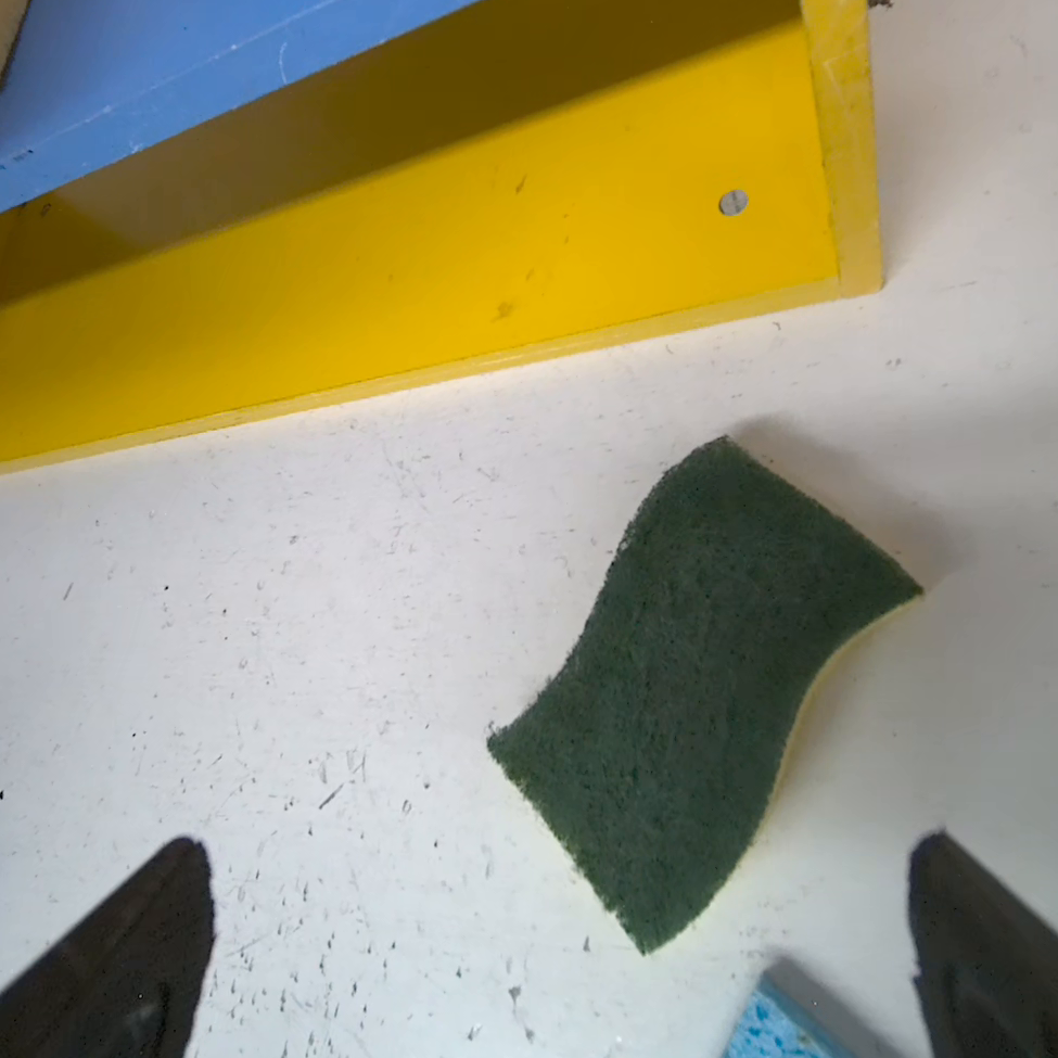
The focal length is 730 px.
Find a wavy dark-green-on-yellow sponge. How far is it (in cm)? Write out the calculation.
Position in the image: (749, 581)
Opposite edges: (572, 858), (813, 500)
Size in pixels = sqrt((813 - 572)**2 + (858 - 500)**2) = 432 px
True size ~ 11.0 cm
Distance from the camera = focal length * true size / size in pixels = 730 * 11.0 / 432 = 18.6 cm
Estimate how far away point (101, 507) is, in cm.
36.1
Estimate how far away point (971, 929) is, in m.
0.081
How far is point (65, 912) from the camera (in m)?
0.287
